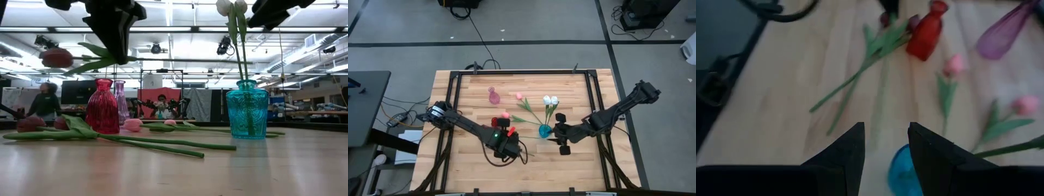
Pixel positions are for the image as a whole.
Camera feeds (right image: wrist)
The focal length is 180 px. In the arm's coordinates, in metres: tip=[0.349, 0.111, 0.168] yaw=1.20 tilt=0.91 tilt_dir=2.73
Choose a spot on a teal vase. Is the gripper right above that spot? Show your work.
Teal vase: at (905, 174)
Spot straight below the gripper: (872, 174)
Gap right in the picture ≈ 0.031 m
Gap up in the picture ≈ -0.011 m
Picture right, in the arm's axes = (cos(yaw), sin(yaw)) = (cos(1.20), sin(1.20)) = (0.362, 0.932)
Picture up, in the arm's axes = (-sin(yaw), cos(yaw)) = (-0.932, 0.362)
Move = gap right * picture right + gap up * picture up = 0.031 * (0.362, 0.932) + (-0.011) * (-0.932, 0.362) = (0.021, 0.025) m
New position = tip + move = (0.349, 0.111) + (0.021, 0.025) = (0.370, 0.136) m
Length of the move = sqrt(0.021^2 + 0.025^2) = 0.033 m
Lined up (within 0.02 m)? 0.033 >= 0.02, so no
